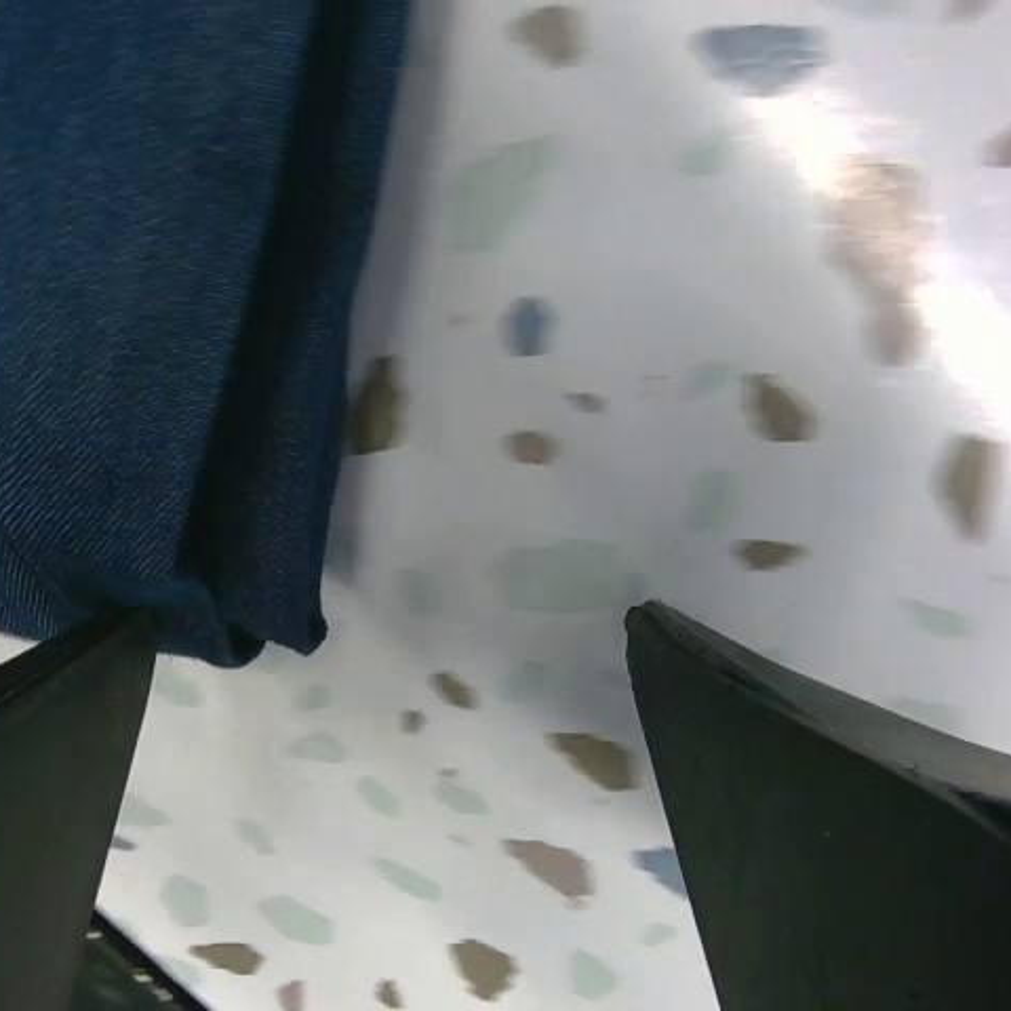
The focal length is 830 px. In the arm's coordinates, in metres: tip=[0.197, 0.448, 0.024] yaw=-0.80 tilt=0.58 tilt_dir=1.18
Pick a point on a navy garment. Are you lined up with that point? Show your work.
Navy garment: pixel (30, 251)
Spot straight below the gripper: (401, 588)
Error right in the image ≈ -0.049 m
Error up in the image ≈ 0.063 m
Image right, in the arm's axes = (cos(yaw), sin(yaw)) = (cos(-0.80), sin(-0.80)) = (0.697, -0.717)
Image up, in the arm's axes = (-sin(yaw), cos(yaw)) = (0.717, 0.697)
Move = error right × image right + error up × image up = -0.049 × (0.697, -0.717) + 0.063 × (0.717, 0.697) = (0.011, 0.079) m
New position = tip + move = (0.197, 0.448) + (0.011, 0.079) = (0.208, 0.527) m
Distance to move = √(0.011² + 0.079²) = 0.080 m
Lined up (within 0.02 m)? 0.080 ≥ 0.02, so no
